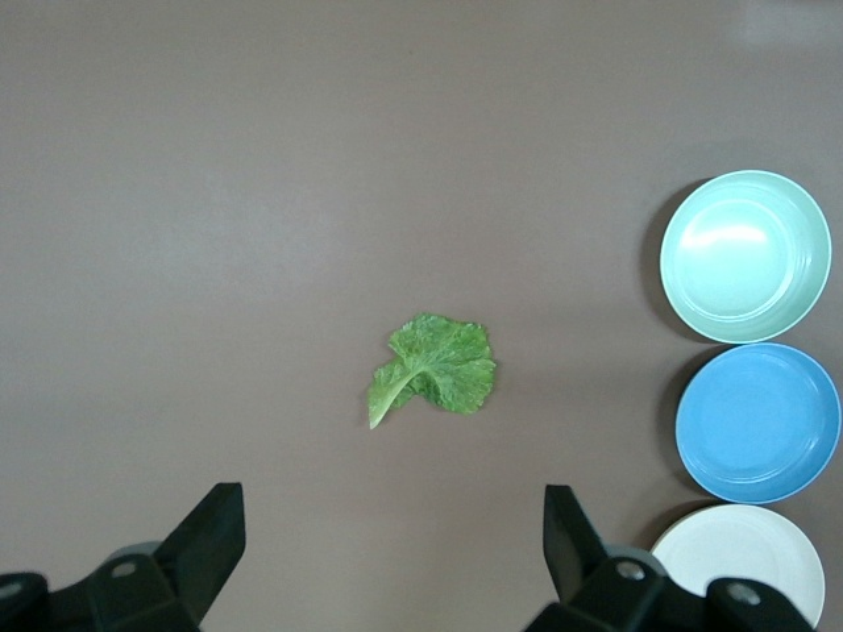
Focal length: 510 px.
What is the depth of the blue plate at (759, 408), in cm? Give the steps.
Real size ~ 19.8 cm
Opposite edges: (758, 344), (758, 503)
Apparent size = 503 - 344 = 159 px
Depth = focal length * real size / apparent size = 510 * 19.8 / 159 = 63.5 cm
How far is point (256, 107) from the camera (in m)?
0.585
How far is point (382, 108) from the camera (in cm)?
58.7
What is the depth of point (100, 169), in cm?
59.1
